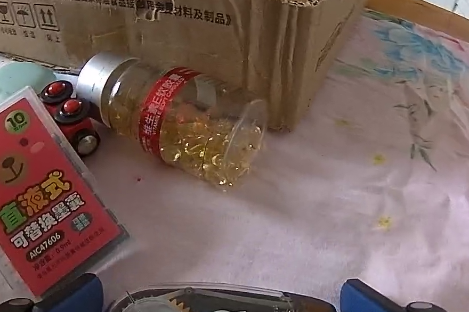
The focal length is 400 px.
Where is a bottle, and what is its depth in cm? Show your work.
Pixel: (204, 125)
Opposite edges: (151, 153), (188, 69)
Size in the image = √((188 − 151)² + (153 − 69)²) = 92 px
Actual size ≈ 4.2 cm
Distance from the camera = focal length × actual size ÷ size in the image = 400 × 4.2 ÷ 92 = 18.3 cm
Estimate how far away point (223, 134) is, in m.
0.17
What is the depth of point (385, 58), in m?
0.27
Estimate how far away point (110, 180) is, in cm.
19.2
